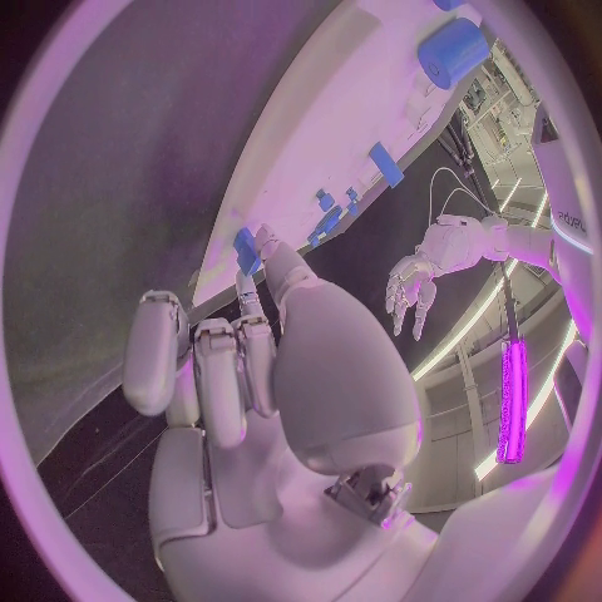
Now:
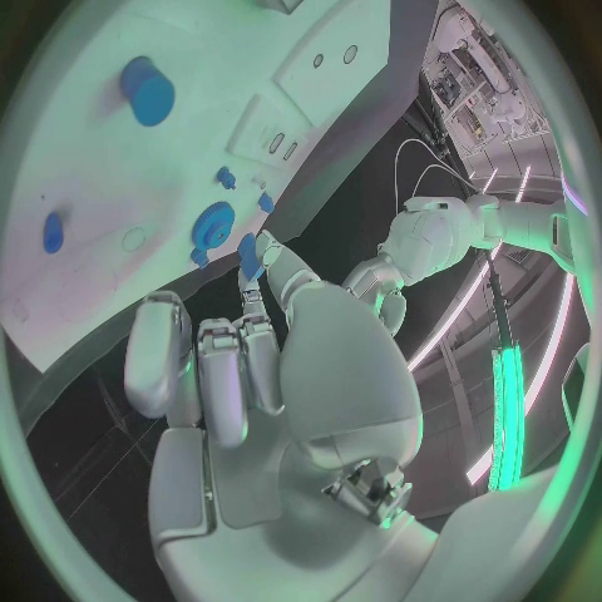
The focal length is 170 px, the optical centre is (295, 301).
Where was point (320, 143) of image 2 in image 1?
hidden
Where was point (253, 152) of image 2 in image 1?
[359, 188]
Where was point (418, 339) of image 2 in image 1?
[434, 342]
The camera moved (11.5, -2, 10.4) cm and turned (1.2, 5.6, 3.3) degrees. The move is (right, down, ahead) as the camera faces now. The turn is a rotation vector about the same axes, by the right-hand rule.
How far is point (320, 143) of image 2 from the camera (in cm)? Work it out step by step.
Same point in image 1: hidden, so can't triangulate
Depth ≈ 23.8 cm
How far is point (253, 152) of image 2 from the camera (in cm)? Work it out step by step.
Same point in image 1: (359, 188)
Lens distortion: too large to triangulate
Depth ≈ 15.0 cm
